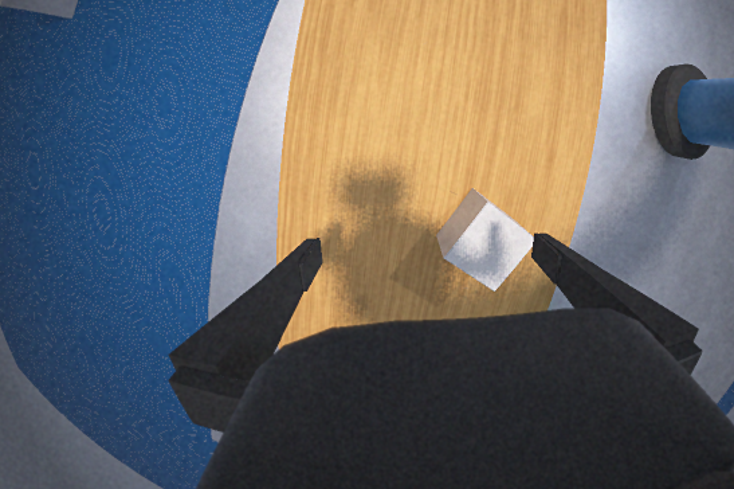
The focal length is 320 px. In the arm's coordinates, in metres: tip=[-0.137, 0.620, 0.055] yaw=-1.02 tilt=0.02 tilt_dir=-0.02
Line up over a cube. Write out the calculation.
Cube: pixel (483, 241)
Where the gripper would land: (417, 195)
Error right in the image ≈ 0.040 m
Error up in the image ≈ -0.020 m
Image right, in the arm's axes = (cos(yaw), sin(yaw)) = (cos(-1.02), sin(-1.02)) = (0.523, -0.852)
Image up, in the arm's axes = (-sin(yaw), cos(yaw)) = (0.852, 0.523)
Move = error right × image right + error up × image up = 0.040 × (0.523, -0.852) + (-0.020) × (0.852, 0.523) = (0.004, -0.045) m
Goal = tip + move = (-0.137, 0.620) + (0.004, -0.045) = (-0.133, 0.575) m
Length of the move = √(0.004² + (-0.045)²) = 0.045 m
Lined up before moving (within 0.02 m)? 0.045 ≥ 0.02, so no
